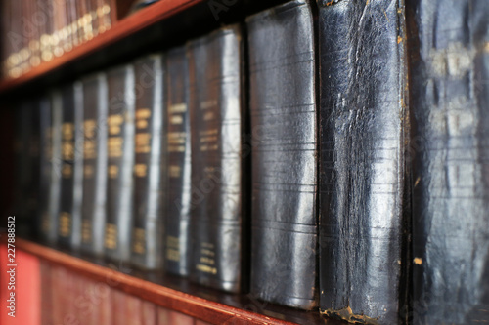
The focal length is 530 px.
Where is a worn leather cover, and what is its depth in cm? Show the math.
Location: (217, 158)
Endpoints: (215, 31), (217, 287)
Apparent size = sqrt((217 - 215)^2 + (287 - 31)^2) = 256 px
Actual size: about 24.5 cm
Depth = focal length * actual size / apparent size = 530 * 24.5 / 256 = 50.7 cm
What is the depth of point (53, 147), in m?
0.744
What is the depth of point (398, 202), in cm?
41.3
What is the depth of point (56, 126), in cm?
73.8
